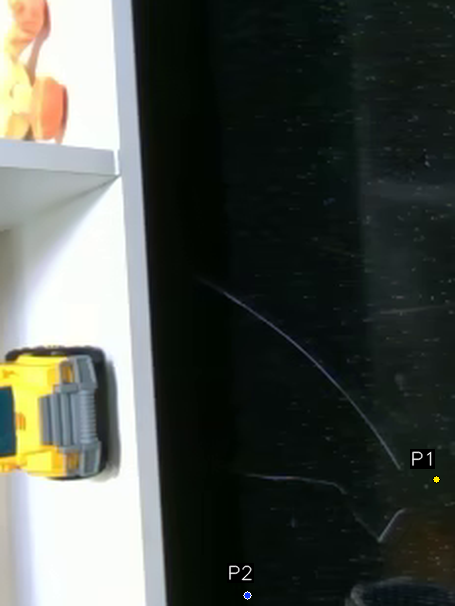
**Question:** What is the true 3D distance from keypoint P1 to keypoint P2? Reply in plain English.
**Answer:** It's about 16.8 cm.

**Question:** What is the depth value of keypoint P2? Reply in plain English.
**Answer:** Close to 38.1 cm.

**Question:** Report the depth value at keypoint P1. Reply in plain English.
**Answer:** Roughly 27.2 cm from the viewpoint.

